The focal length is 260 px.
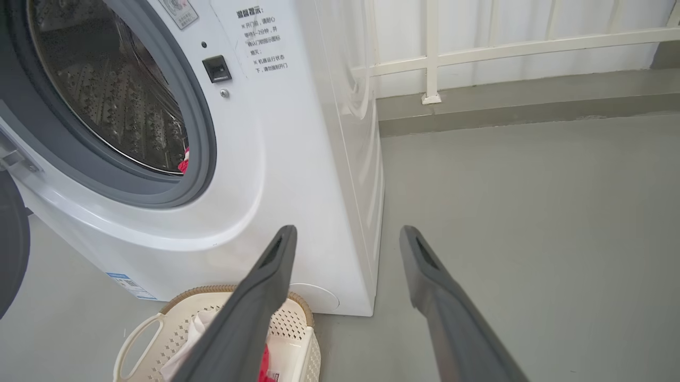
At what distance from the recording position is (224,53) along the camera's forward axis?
236 mm

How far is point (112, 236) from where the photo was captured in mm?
451

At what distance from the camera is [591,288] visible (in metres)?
0.445

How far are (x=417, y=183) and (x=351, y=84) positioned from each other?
1.621ft

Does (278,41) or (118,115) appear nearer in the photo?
(278,41)

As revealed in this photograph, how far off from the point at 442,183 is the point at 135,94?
2.692 ft

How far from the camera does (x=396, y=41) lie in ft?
3.138

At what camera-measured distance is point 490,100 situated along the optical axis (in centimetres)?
91.8

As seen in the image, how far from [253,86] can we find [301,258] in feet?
0.847

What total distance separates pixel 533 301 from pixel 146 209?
27.10 inches

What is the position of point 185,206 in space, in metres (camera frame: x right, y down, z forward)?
(-0.232, 0.026, 0.391)

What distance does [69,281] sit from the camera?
2.551 ft

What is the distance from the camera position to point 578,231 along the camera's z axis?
1.765 ft

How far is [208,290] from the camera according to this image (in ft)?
1.520

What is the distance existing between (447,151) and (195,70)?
2.585 feet

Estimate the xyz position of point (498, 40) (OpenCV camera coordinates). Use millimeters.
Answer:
(570, -530, 894)

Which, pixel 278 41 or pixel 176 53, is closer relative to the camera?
pixel 278 41

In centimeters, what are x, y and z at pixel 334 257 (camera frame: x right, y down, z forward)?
(-0.5, 10.0, 38.1)

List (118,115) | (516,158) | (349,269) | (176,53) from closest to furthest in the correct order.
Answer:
(176,53), (349,269), (118,115), (516,158)

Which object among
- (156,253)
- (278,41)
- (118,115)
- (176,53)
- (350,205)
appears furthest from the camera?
(118,115)

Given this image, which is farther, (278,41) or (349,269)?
(349,269)

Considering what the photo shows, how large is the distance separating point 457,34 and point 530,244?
2.521 feet

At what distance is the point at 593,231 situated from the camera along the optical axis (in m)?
0.528
